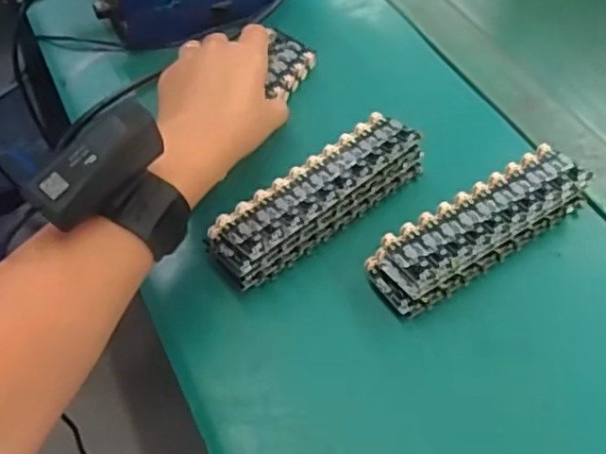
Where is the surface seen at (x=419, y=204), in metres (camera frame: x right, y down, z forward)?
(0.084, -0.016, 0.481)

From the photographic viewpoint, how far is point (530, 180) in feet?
1.511

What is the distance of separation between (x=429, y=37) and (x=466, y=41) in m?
0.033

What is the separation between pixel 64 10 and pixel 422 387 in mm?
492

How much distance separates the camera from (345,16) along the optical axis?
62.2 cm

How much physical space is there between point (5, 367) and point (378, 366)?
206mm

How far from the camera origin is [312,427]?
38.6 cm

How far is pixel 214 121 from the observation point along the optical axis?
43.0 centimetres

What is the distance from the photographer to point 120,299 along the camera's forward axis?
36.2 centimetres

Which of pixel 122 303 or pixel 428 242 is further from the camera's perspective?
pixel 428 242

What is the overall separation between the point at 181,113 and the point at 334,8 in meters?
0.259

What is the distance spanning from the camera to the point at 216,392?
0.398 m

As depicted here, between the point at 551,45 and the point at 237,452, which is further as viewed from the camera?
the point at 551,45

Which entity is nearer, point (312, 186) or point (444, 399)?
point (444, 399)

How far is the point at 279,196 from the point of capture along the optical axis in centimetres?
45.2

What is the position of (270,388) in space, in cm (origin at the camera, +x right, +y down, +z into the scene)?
(-1.9, 9.6, 40.1)

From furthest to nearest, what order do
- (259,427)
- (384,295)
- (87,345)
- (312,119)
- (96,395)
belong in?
(96,395), (312,119), (384,295), (259,427), (87,345)

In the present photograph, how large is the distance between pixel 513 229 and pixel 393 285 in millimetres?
90

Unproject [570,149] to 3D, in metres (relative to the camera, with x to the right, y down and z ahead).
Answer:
(0.201, -0.058, 0.498)

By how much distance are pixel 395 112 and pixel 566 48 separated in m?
0.185

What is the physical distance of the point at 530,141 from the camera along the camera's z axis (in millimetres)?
508

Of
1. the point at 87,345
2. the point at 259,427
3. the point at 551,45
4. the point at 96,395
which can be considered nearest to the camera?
the point at 87,345

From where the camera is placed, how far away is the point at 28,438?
316 mm
